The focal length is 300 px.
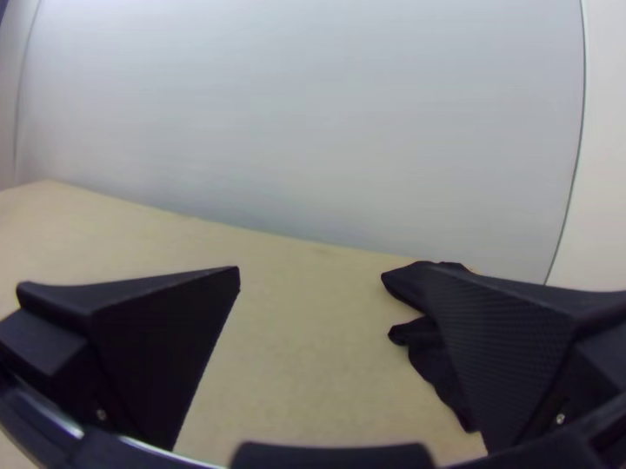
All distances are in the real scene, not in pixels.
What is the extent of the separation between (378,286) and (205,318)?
1.226 feet

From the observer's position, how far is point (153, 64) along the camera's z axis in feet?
1.817

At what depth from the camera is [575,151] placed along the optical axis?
50.5 centimetres

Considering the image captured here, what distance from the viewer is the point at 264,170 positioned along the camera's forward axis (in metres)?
0.606

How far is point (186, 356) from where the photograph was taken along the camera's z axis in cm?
7.3

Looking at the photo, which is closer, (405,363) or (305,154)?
(405,363)

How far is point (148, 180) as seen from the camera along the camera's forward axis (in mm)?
643

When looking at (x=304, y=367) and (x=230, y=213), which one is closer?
(x=304, y=367)

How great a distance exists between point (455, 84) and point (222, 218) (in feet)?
1.903

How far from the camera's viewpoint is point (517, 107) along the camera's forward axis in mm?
497

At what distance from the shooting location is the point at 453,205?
584 mm

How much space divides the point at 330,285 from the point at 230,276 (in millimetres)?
331

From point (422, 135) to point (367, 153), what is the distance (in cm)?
11.9

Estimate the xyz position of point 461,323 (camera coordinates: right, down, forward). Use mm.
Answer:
(44, 28, 80)

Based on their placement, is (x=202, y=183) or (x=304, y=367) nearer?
(x=304, y=367)

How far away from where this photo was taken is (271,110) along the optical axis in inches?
22.25

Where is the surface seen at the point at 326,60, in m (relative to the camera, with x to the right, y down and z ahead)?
(0.022, -0.344, 0.520)

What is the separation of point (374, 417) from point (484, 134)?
1.880ft

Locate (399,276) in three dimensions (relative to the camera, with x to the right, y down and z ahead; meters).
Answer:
(0.121, 0.061, 0.408)

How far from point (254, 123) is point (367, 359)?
49.3 cm

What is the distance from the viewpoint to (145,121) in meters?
0.599
